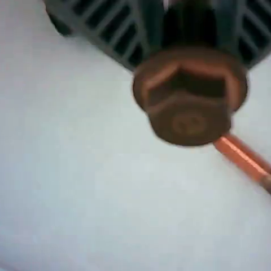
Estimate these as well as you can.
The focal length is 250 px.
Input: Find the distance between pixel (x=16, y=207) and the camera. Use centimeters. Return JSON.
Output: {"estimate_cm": 24.0}
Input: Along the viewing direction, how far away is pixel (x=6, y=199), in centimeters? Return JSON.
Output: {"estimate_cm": 23.7}
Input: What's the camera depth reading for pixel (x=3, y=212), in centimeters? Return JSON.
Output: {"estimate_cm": 23.8}
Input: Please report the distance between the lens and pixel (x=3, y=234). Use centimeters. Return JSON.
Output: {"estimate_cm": 24.0}
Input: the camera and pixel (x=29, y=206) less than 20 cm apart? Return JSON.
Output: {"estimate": false}
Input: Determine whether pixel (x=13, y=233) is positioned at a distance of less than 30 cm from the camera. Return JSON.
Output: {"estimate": true}
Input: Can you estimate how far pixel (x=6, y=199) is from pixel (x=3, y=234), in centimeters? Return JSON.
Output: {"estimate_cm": 3.5}
